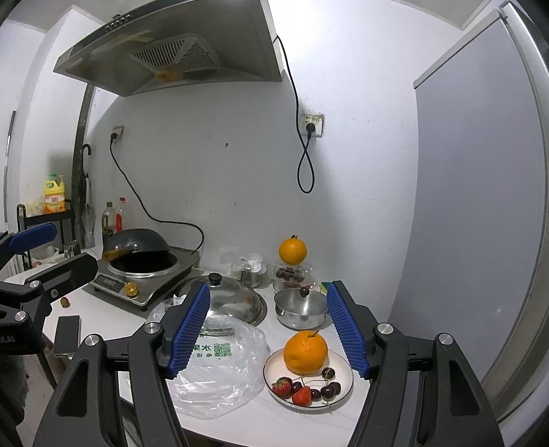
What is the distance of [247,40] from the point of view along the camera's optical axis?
1.668 feet

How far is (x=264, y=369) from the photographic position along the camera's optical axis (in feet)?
1.208

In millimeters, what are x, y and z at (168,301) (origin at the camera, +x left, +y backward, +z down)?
(266, -491, 197)

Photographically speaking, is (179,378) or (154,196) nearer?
(179,378)

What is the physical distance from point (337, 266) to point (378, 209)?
28.0cm

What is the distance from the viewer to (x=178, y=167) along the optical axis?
891 millimetres

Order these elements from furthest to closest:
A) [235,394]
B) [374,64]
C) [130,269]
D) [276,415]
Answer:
[374,64]
[130,269]
[235,394]
[276,415]

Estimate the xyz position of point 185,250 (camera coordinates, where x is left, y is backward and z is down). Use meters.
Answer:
(0.388, -0.913, 0.120)

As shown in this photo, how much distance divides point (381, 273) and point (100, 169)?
1535mm

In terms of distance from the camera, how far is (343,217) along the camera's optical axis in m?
0.833

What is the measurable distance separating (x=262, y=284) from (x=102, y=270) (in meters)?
0.595

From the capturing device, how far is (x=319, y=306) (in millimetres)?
624

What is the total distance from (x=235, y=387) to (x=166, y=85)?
1.182 metres

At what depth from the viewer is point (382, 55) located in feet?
2.302

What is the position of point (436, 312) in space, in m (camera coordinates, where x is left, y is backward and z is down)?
(-0.391, -0.396, 0.211)

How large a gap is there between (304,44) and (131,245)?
108.8 cm

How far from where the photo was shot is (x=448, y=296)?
365 mm

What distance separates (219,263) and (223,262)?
0.060 feet

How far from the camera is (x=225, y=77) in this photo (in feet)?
2.611

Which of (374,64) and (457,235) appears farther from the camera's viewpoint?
(374,64)

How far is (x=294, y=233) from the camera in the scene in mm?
865

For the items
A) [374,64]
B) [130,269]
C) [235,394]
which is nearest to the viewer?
[235,394]

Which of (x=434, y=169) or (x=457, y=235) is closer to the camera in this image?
(x=457, y=235)
